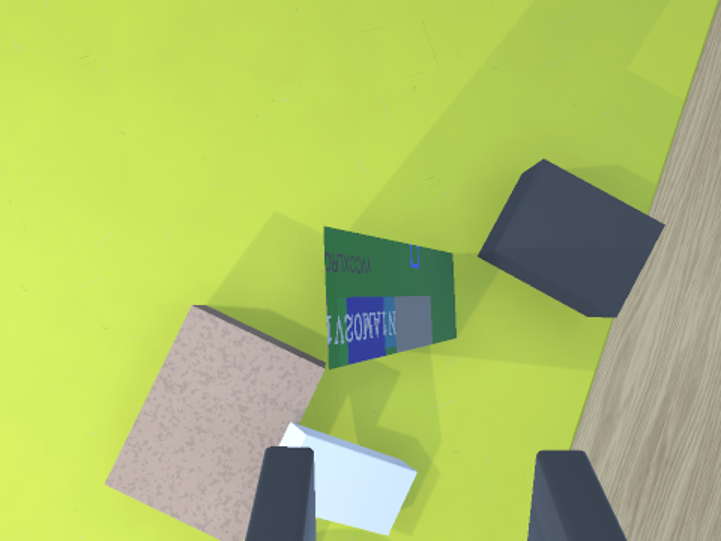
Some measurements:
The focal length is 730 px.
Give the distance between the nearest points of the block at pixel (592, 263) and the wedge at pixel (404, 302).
15 mm.

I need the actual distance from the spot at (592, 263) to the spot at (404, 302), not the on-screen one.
123 mm.

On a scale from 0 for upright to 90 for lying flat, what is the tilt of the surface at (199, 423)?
90°.

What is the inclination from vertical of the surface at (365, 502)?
56°.

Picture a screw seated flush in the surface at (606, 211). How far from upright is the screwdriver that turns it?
0°.

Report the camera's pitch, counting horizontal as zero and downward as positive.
86°.

